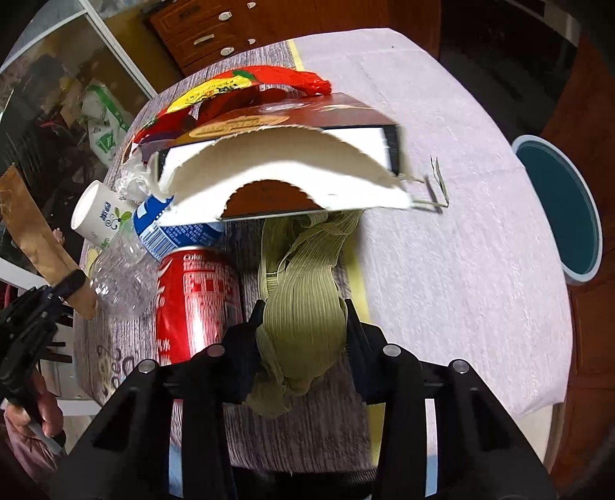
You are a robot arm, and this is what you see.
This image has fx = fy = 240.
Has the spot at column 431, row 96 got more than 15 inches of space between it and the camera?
nope
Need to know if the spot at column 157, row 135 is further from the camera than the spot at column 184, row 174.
yep
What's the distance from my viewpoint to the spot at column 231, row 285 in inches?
5.6 inches
